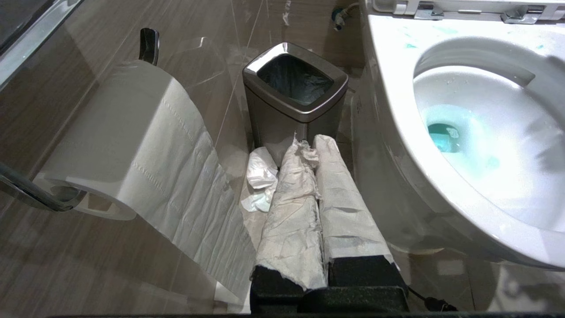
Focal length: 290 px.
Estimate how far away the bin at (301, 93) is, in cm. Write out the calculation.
True size ≈ 26.9 cm
Endpoints: (251, 119), (343, 72)
Apparent size = √((343 − 251)² + (119 − 72)²) = 103 px
Depth = focal length × true size / apparent size = 290 × 26.9 / 103 = 75.7 cm
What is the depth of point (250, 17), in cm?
79.4
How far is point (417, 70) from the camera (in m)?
0.576
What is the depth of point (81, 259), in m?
0.276
